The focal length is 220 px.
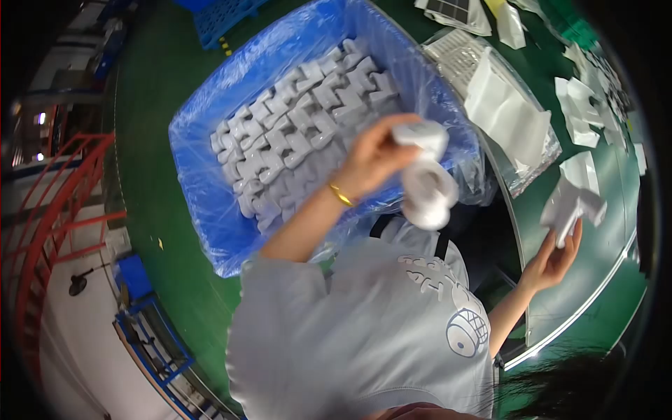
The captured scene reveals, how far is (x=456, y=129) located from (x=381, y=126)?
0.21 metres

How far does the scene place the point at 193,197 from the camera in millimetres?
539

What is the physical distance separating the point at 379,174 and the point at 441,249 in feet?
0.81

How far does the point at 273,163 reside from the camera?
0.66 meters

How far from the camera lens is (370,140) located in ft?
0.80

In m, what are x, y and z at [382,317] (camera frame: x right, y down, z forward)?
(0.055, 0.090, 0.184)

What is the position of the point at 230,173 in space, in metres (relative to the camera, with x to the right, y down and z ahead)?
(-0.331, -0.171, 0.696)

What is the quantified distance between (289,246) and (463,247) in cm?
52.5

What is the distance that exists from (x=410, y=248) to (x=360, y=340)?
0.28 m

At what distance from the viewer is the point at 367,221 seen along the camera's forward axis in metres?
0.49

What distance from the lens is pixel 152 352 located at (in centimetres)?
162.8

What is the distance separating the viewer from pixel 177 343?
183.8 cm

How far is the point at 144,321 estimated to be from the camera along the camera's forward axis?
1.71m

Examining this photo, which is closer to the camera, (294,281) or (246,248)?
(294,281)

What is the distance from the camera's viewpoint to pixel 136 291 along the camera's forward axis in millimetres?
1965

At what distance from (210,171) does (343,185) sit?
1.854 ft

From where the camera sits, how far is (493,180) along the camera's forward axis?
1.137 feet

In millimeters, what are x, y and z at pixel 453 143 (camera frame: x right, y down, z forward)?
(241, -148, 331)

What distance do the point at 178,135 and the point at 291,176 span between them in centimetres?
42.3
